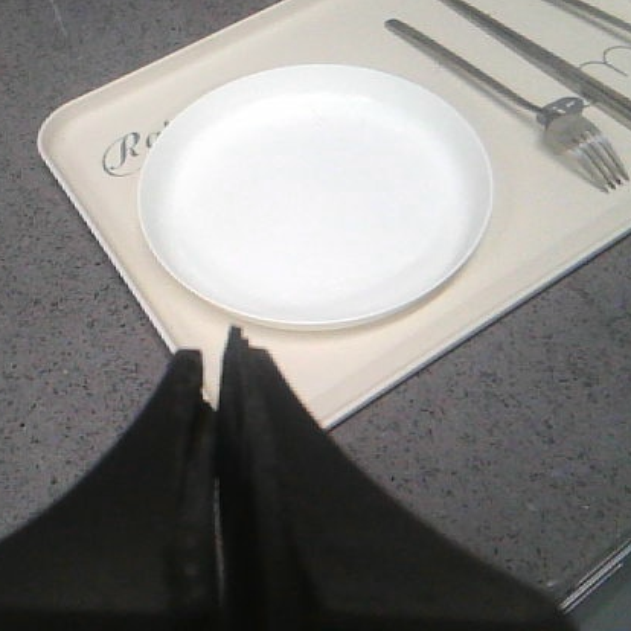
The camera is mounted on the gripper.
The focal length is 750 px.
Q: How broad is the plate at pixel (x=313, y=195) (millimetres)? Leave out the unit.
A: 182
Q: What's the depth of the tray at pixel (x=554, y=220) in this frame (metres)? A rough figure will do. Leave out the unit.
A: 0.38
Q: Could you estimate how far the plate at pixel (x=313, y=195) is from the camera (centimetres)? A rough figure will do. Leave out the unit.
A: 41
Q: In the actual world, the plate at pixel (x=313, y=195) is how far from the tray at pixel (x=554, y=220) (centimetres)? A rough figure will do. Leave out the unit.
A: 12
